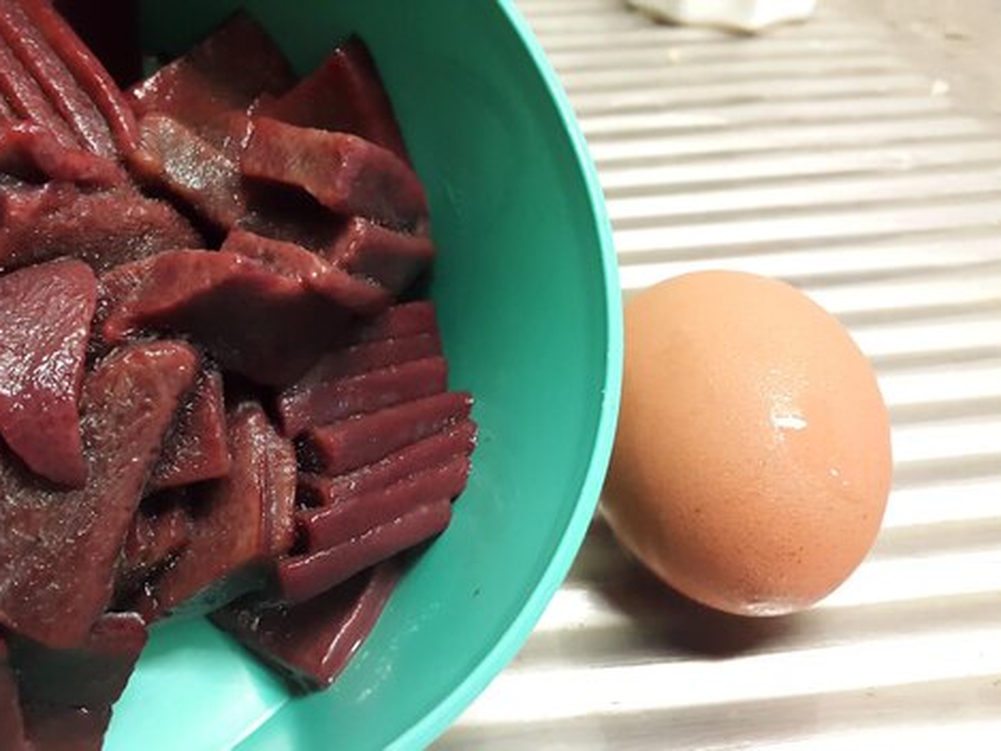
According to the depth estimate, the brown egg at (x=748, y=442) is 0.250 m from the camera.
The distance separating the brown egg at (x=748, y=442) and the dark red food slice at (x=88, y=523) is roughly 0.103 m.
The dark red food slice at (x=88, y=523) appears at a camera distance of 0.214 m.
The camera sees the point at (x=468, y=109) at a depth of 0.251 m.
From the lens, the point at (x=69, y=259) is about 0.228 m away.
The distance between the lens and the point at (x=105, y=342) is 0.223 m.
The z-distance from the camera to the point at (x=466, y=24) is 0.244 m.
